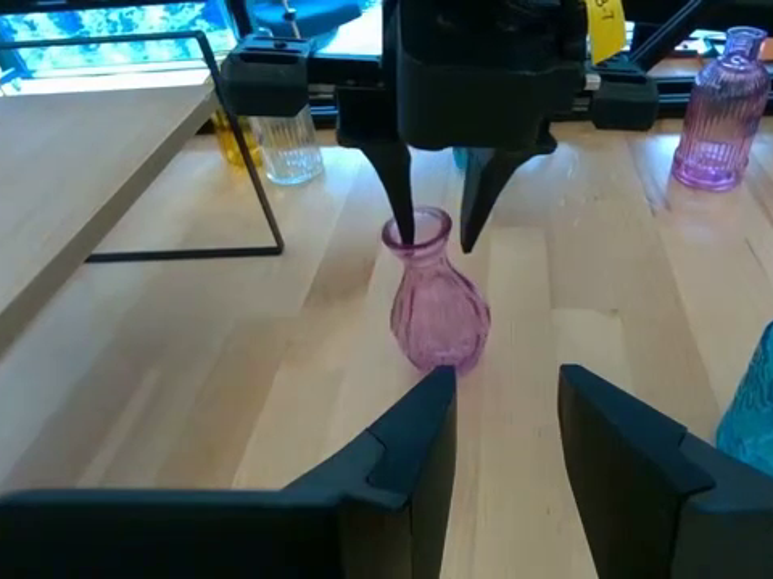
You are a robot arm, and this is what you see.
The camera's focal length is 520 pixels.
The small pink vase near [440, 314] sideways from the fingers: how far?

About 0.8 in to the left, I think.

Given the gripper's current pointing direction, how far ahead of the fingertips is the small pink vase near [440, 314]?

7.1 in along the approach axis.

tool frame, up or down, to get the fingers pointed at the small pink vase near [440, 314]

Shift down.

